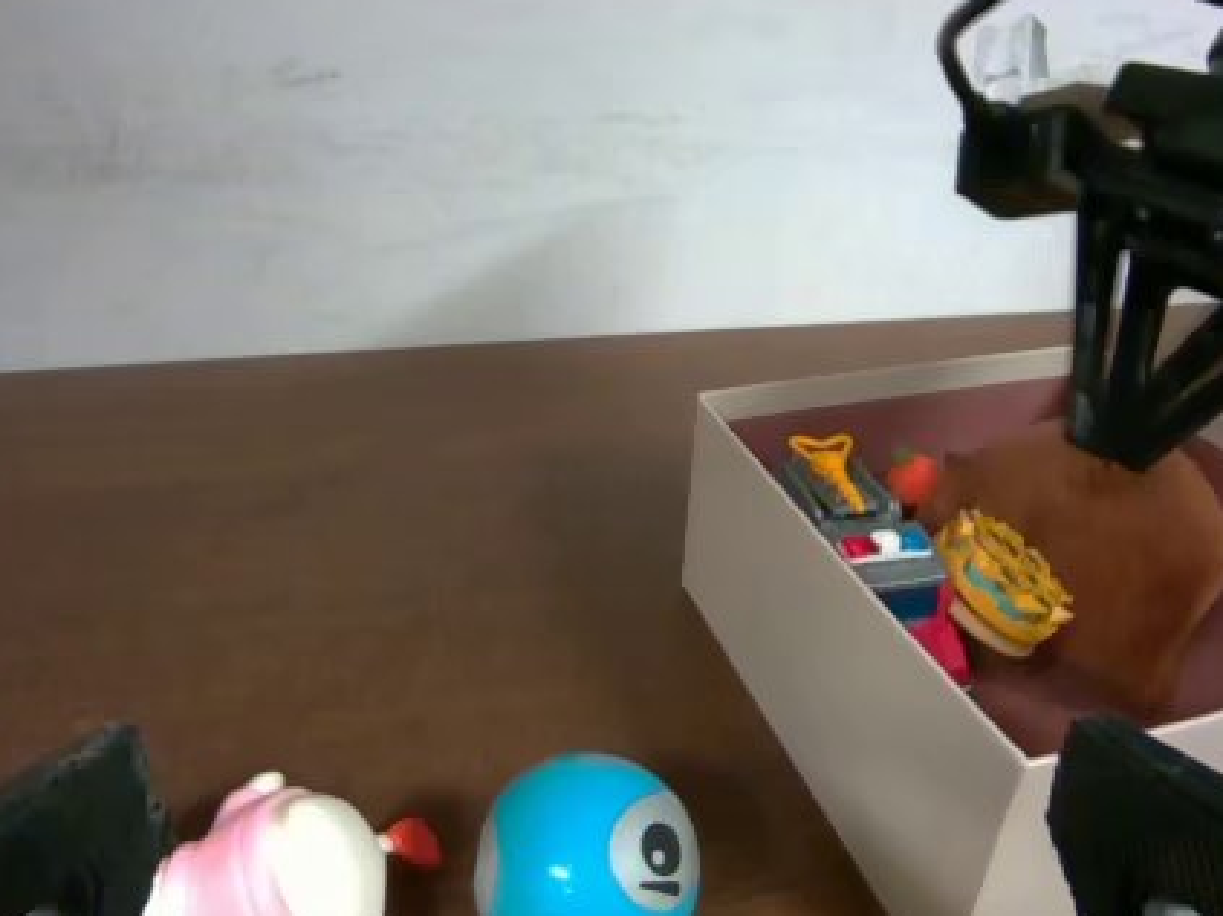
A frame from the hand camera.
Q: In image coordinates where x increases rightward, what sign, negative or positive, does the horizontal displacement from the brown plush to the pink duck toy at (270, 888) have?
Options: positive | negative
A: negative
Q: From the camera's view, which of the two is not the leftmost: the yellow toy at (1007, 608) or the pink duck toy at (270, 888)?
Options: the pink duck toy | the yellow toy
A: the yellow toy
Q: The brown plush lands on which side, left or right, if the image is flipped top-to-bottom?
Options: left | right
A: right
